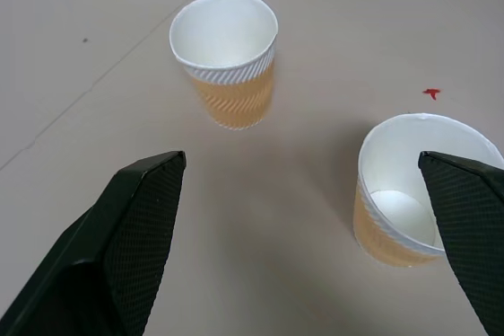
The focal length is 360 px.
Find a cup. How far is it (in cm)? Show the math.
Position in the image: (223, 33)
Opposite edges: (193, 81), (277, 31)
Apparent span = √((277 − 193)² + (81 − 31)²) = 98 px
Actual span ≈ 6.6 cm
Depth = focal length × actual span ÷ apparent span = 360 × 6.6 ÷ 98 = 24.2 cm
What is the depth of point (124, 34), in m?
0.363
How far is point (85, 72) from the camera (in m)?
0.341
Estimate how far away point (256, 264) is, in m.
0.236
